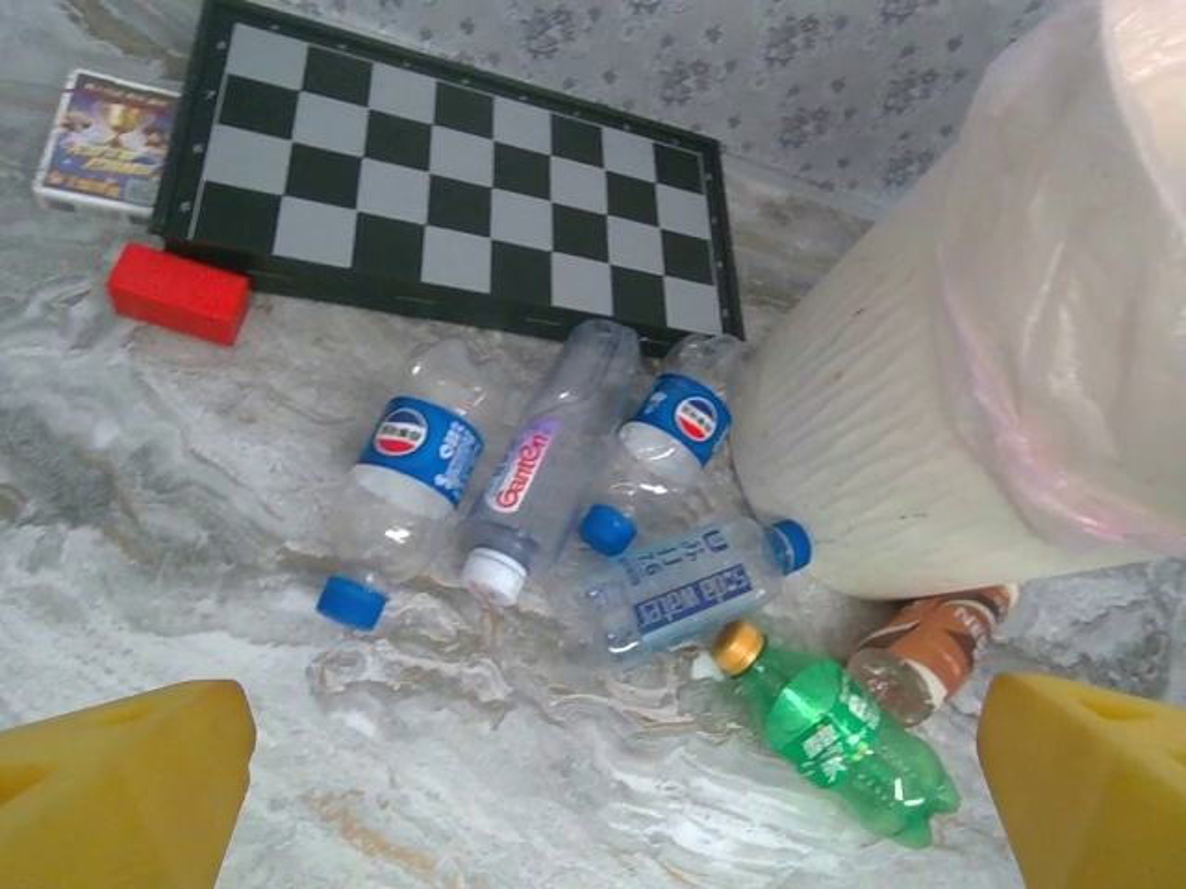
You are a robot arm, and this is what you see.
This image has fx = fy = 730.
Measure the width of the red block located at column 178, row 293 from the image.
3.8cm
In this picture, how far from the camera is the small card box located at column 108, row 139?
40.1cm
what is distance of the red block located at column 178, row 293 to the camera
37.4cm
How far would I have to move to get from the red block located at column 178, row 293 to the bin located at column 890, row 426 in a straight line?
37.2cm
